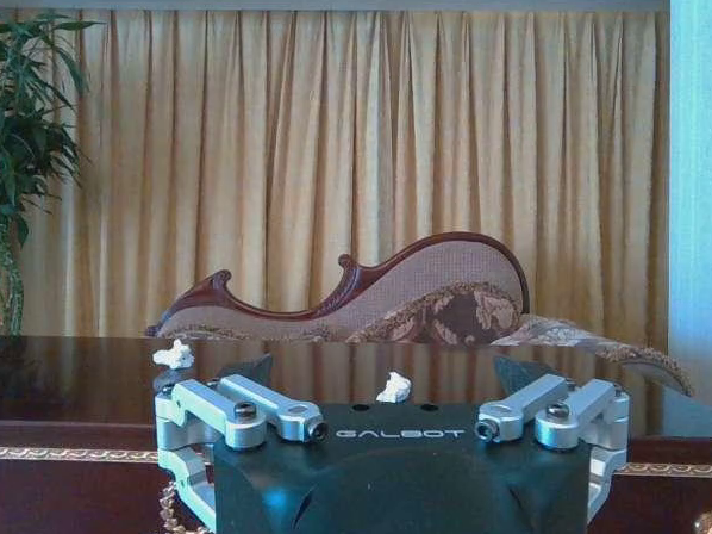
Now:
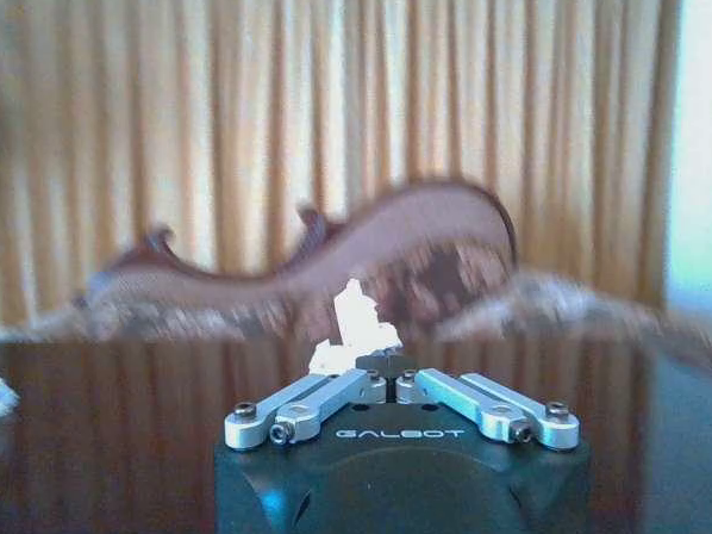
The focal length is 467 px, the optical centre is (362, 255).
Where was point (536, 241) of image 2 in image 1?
[550, 290]
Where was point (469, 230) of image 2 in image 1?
[485, 276]
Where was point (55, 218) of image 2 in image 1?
[127, 262]
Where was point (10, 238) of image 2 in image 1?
[89, 278]
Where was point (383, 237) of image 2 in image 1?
[411, 282]
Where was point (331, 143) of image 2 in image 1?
[366, 201]
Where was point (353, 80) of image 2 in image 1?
[385, 148]
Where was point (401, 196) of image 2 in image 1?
[425, 245]
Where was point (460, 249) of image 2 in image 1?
[476, 293]
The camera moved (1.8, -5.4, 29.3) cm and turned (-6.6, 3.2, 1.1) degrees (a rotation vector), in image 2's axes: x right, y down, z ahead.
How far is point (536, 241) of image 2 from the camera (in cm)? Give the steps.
In image 1: (550, 290)
Lens distortion: small
Without the rotation = (550, 290) rotated by (6.6, -3.2, -1.1) degrees = (520, 233)
Shift in x = 520 − 536 = -16 px
Pixels from centre = 520 − 362 = 158 px
Depth = (focal length × move right − pixels from centre × move ahead) / shift = (467 × 1.8 − 158 × 29.3) / (-16) = (840.6 − 4629.4) / (-16) = -3788.8 / (-16) = 236.8 cm
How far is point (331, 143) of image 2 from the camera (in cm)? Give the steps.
In image 1: (366, 201)
Lens distortion: small
Without the rotation = (366, 201) rotated by (6.6, -3.2, -1.1) degrees = (338, 146)
Shift in x = 338 − 331 = 7 px, too small to triangulate
Estimated depth ≈ 224.3 cm
